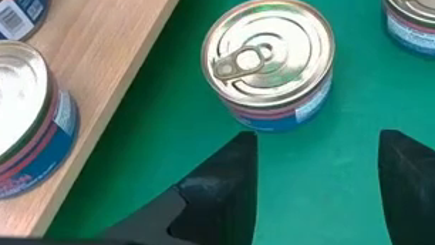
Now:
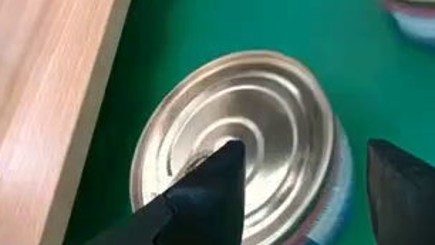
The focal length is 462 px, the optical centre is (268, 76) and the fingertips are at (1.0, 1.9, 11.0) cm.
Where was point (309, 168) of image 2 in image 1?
[309, 77]
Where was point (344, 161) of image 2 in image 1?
[328, 82]
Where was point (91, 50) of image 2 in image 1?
out of view
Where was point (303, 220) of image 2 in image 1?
[296, 101]
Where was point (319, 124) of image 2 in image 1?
[324, 58]
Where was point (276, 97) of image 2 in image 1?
[305, 32]
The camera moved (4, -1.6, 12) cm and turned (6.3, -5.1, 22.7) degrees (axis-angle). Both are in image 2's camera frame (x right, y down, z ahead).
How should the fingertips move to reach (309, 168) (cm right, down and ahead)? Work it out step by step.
Match in image 1: (309, 77)
Lens distortion: small
With the camera's turn undone = (309, 77) rotated by (-6.3, 5.1, -22.7) degrees = (357, 103)
Parallax in y = 103 - 168 = -65 px
Pixels from centre = 103 - 76 = 27 px
Depth = (focal length × move down - pixels from centre × move ahead) / parallax = (462 × (-1.6) - 27 × 12) / (-65) = (-739.2 - 324) / (-65) = -1063.2 / (-65) = 16.4 cm
Right of the camera = (x - centre x) × depth / focal length = (309 - 268) × 16.4 / 462 = 1.5 cm
Down from the camera = (y - centre y) × depth / focal length = (168 - 76) × 16.4 / 462 = 3.3 cm
Offset = (right, down, depth) - fingertips = (1.5, 3.3, 16.4) - (1.0, 1.9, 11.0) = (0.5, 1.4, 5.4) cm
Between the fingers? no
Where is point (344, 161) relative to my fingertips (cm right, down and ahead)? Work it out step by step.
Match in image 1: (328, 82)
Lens distortion: small
With the camera's turn undone = (328, 82) rotated by (-6.3, 5.1, -22.7) degrees = (377, 100)
Parallax in y = 100 - 161 = -61 px
Pixels from centre = 100 - 76 = 24 px
Depth = (focal length × move down - pixels from centre × move ahead) / parallax = (462 × (-1.6) - 24 × 12) / (-61) = (-739.2 - 288) / (-61) = -1027.2 / (-61) = 16.8 cm
Right of the camera = (x - centre x) × depth / focal length = (344 - 268) × 16.8 / 462 = 2.8 cm
Down from the camera = (y - centre y) × depth / focal length = (161 - 76) × 16.8 / 462 = 3.1 cm
Offset = (right, down, depth) - fingertips = (2.8, 3.1, 16.8) - (1.0, 1.9, 11.0) = (1.8, 1.2, 5.8) cm
Between the fingers? no
